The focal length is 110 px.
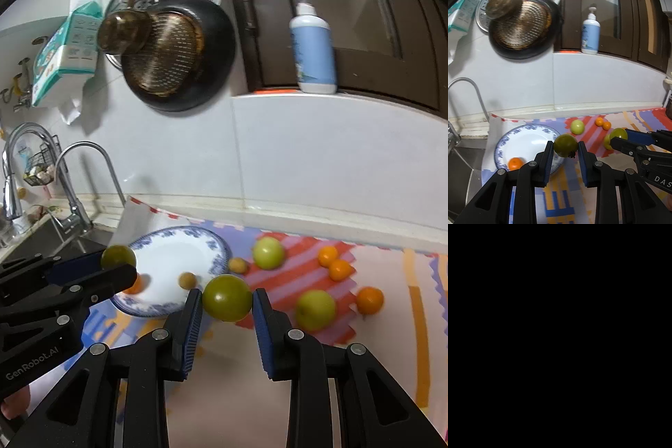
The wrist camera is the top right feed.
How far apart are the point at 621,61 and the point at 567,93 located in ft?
0.803

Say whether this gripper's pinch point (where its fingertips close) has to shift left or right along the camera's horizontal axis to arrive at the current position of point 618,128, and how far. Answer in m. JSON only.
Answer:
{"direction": "right", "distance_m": 0.087}

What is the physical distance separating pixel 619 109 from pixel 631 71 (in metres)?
0.182

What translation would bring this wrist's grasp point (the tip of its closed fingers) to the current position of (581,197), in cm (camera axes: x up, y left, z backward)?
(-14.6, -3.8, -4.5)

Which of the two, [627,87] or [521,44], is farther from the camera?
[627,87]

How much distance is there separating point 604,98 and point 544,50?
291mm

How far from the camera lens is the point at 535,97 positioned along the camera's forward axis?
36.7 cm

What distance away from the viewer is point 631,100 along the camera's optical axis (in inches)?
16.83

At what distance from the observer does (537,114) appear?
388 millimetres

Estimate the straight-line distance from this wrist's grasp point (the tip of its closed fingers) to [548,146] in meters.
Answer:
0.035

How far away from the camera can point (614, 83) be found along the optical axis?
0.369 meters

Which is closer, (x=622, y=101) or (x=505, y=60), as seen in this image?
(x=505, y=60)

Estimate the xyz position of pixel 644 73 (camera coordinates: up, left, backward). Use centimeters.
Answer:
(18.4, -38.6, -34.9)

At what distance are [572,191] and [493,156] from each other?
0.237 meters

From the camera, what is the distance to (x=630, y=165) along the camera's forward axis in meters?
0.224

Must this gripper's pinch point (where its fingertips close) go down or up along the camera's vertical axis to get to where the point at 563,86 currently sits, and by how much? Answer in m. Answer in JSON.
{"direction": "up", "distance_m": 0.129}

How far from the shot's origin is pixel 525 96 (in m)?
0.361

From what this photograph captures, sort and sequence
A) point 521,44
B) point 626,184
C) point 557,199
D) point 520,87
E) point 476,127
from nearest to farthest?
point 626,184 → point 557,199 → point 521,44 → point 520,87 → point 476,127

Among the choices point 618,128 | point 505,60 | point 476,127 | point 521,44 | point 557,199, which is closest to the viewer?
point 618,128

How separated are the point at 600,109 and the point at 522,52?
1.164ft

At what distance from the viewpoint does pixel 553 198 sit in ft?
0.569

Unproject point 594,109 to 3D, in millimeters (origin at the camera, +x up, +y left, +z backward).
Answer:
(10, -141, -409)

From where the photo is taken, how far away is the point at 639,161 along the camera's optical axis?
0.253 feet

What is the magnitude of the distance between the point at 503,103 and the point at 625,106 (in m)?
0.517

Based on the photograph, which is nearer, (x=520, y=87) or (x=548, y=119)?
(x=520, y=87)

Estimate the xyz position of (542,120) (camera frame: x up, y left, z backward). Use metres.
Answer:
(-0.033, 0.067, -0.393)

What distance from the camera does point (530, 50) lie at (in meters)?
0.253
